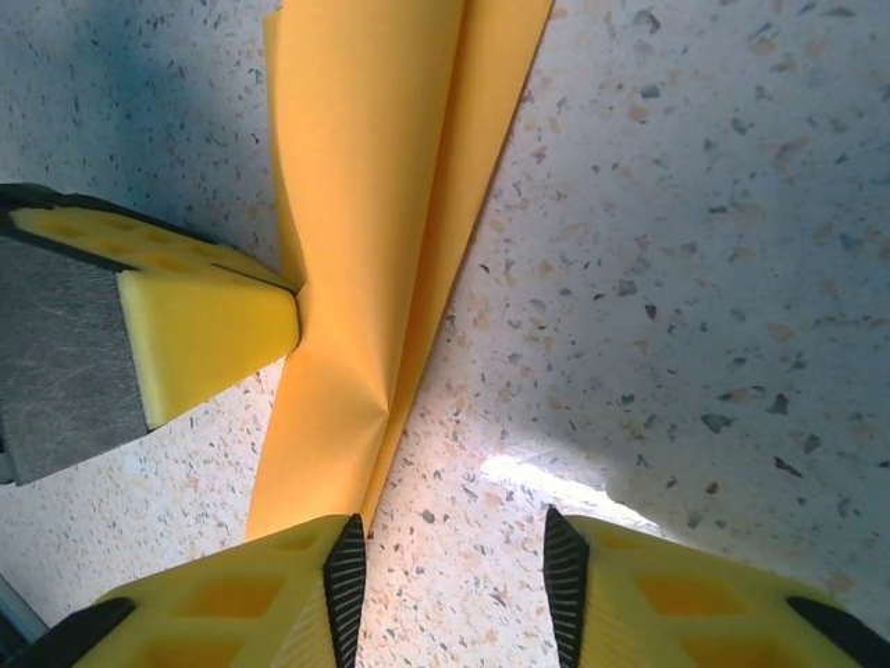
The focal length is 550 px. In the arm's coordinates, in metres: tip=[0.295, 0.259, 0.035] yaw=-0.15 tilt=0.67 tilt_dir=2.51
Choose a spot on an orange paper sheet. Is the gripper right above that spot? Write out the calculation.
Orange paper sheet: pixel (394, 93)
Where the gripper would land: (526, 486)
Gap right in the picture ~ -0.019 m
Gap up in the picture ~ 0.078 m
Picture right, in the arm's axes = (cos(yaw), sin(yaw)) = (cos(-0.15), sin(-0.15)) = (0.989, -0.149)
Picture up, in the arm's axes = (-sin(yaw), cos(yaw)) = (0.149, 0.989)
Move = gap right * picture right + gap up * picture up = -0.019 * (0.989, -0.149) + 0.078 * (0.149, 0.989) = (-0.007, 0.080) m
Goal = tip + move = (0.295, 0.259) + (-0.007, 0.080) = (0.288, 0.339) m
Length of the move = sqrt((-0.007)**2 + 0.080**2) = 0.080 m
Lined up (within 0.02 m)? 0.080 >= 0.02, so no
